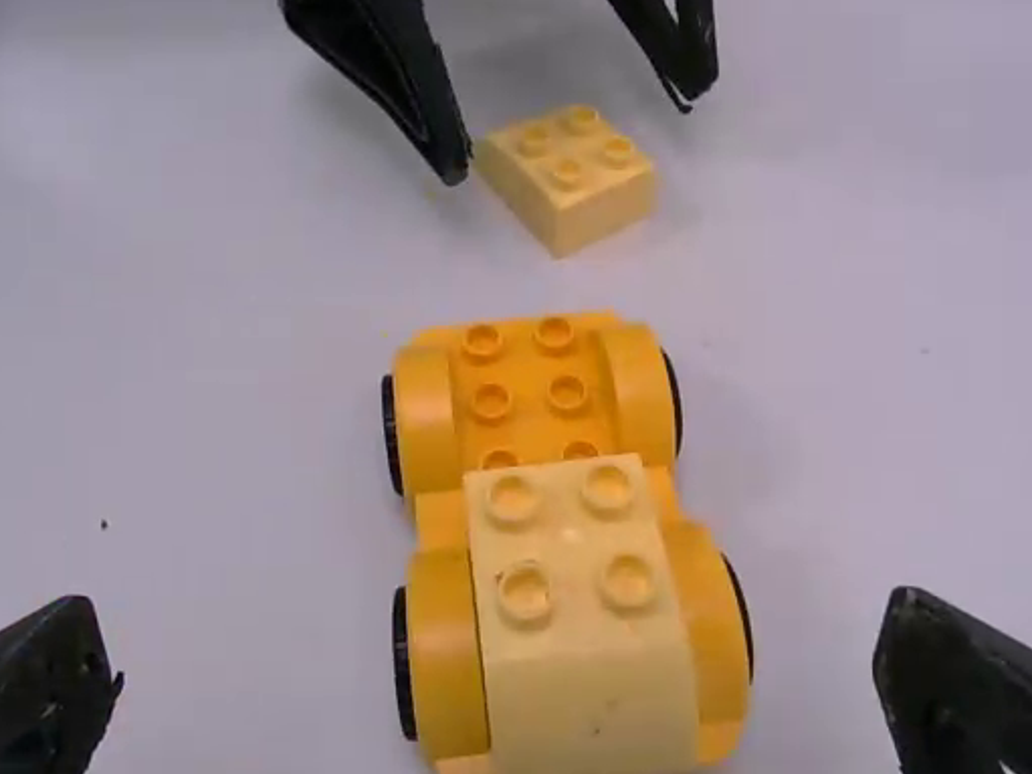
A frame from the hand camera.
Query: Could a parallel gripper set to 7 centimeters close around the light yellow block at <576, 180>?
1) No
2) Yes
Result: 2)
Query: camera to the light yellow block at <576, 180> distance pls
1) 122.0 centimeters
2) 20.8 centimeters
3) 67.6 centimeters
4) 37.5 centimeters
Result: 2)
